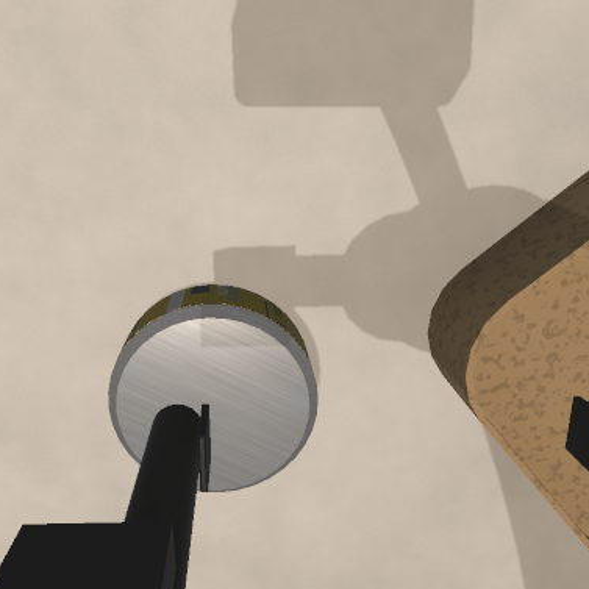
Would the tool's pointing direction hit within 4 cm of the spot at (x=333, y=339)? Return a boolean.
True
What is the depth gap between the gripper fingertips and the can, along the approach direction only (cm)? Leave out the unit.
8.7
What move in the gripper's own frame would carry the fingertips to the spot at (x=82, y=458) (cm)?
11.0 left, 8.6 down, 12.3 forward
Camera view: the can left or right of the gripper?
left
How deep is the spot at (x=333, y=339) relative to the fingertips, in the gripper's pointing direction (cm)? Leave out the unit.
12.2
